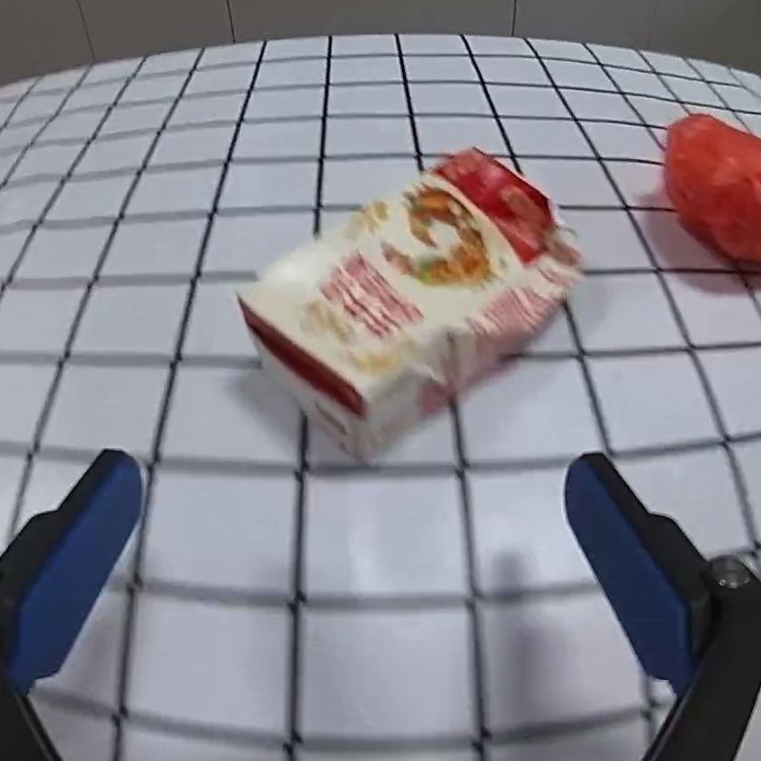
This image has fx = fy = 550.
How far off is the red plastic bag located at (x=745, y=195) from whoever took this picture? 16.8 centimetres.
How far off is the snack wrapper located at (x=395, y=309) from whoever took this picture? 15.7 centimetres.
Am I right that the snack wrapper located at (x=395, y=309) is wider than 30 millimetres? Yes.
